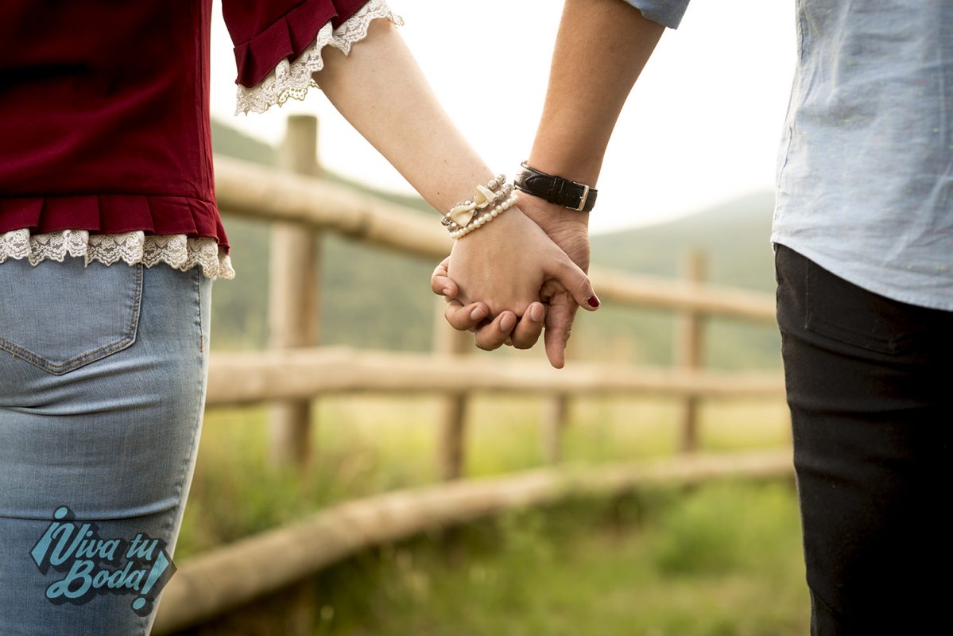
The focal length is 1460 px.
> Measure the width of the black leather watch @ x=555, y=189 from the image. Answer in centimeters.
2.2cm.
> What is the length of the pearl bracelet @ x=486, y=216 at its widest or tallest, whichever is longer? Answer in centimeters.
5.8cm.
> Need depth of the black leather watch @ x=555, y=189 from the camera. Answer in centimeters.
114.2cm.
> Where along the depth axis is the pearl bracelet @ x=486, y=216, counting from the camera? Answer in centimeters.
111.0cm.
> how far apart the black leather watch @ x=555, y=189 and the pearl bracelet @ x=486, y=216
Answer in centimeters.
6.7cm.
